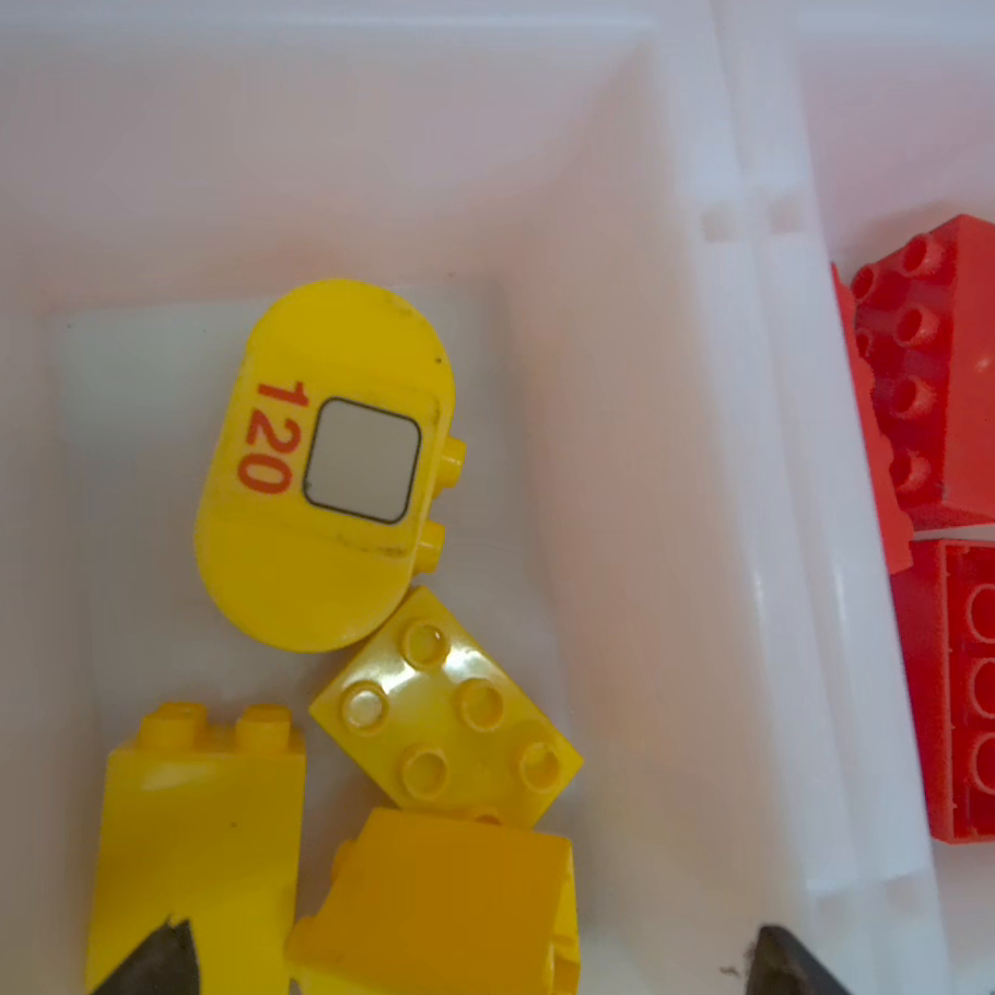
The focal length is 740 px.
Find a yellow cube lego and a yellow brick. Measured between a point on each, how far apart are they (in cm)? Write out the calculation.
Yellow cube lego: at (439, 949), depth ~ 11.4 cm
Yellow brick: at (439, 726), depth ~ 14.2 cm
Offset in the image plane ~ 2.6 cm
Depth offset = 14.2 - 11.4 = 2.8 cm
Distance = sqrt(offset in the image plane**2 + depth offset**2) = sqrt(2.6**2 + 2.8**2) = 3.8 cm
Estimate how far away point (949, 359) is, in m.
0.16
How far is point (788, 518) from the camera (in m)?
0.10
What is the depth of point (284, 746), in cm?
13.1
